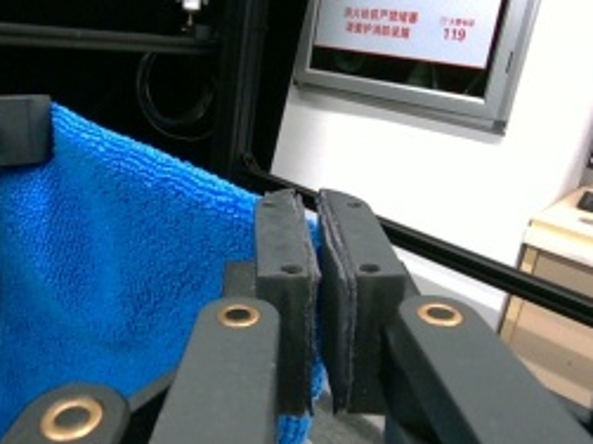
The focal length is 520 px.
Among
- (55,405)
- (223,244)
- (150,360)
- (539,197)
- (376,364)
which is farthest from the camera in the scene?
(539,197)

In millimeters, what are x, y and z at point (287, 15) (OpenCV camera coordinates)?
(-25, -538, 1313)

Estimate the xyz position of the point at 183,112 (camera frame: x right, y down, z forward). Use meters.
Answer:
(-0.315, -0.306, 1.396)

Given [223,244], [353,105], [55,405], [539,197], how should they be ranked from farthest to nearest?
[353,105] → [539,197] → [223,244] → [55,405]

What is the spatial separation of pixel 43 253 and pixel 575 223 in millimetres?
1263

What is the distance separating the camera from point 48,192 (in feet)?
0.579

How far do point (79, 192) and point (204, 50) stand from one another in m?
1.190

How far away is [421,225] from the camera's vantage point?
137.6 cm

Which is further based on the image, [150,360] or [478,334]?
[150,360]

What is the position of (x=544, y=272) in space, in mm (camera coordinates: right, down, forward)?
(568, 115, 1224)

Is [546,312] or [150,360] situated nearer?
[150,360]

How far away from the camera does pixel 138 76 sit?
4.107 ft

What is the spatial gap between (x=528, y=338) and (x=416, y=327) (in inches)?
54.43

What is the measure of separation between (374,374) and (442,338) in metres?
0.020

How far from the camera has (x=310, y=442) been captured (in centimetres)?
144.1

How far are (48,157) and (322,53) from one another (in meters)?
1.370

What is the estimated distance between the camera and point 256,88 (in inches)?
51.63

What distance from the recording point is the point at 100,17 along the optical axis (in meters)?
1.120

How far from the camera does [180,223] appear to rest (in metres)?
0.150

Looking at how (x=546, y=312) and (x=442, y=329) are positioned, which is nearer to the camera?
(x=442, y=329)

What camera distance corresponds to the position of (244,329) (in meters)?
0.065

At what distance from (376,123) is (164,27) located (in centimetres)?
61.1

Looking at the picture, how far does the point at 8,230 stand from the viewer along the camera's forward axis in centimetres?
18.2
